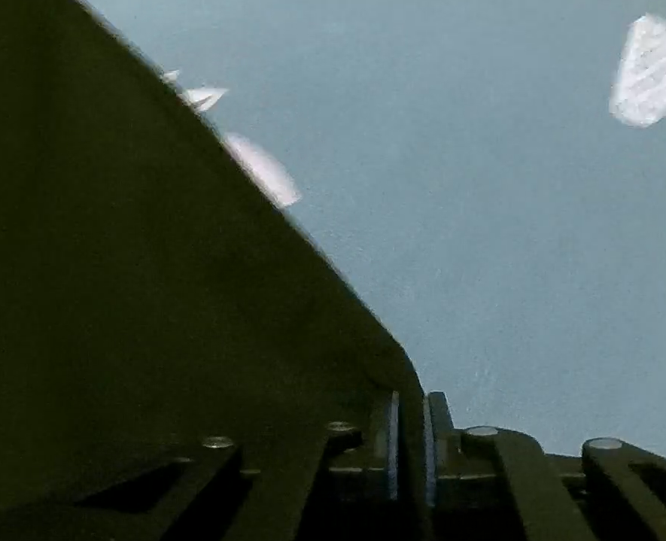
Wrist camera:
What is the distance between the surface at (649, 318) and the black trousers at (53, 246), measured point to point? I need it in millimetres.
221 mm
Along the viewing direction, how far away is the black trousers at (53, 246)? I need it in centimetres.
18.2 cm
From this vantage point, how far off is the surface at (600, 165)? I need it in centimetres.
23.2 cm
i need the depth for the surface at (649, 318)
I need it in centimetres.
18.8 cm
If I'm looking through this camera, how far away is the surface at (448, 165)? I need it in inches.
9.1 in
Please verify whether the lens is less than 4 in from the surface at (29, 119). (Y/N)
N
